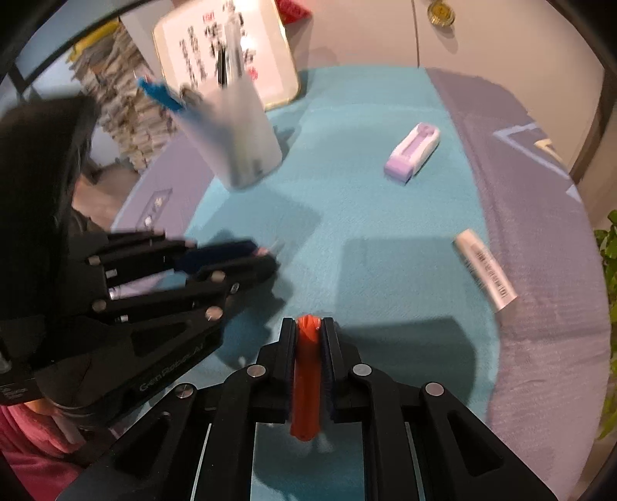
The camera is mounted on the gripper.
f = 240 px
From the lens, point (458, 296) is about 11.9 centimetres away.
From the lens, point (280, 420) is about 6.6 centimetres away.
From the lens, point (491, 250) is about 12.4 centimetres away.
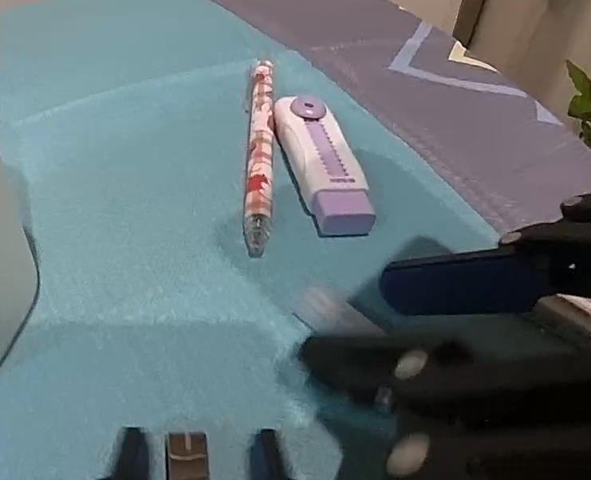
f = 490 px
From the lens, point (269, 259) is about 16.8 centimetres away.
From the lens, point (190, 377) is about 13.3 centimetres away.
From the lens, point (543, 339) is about 16.6 centimetres away.
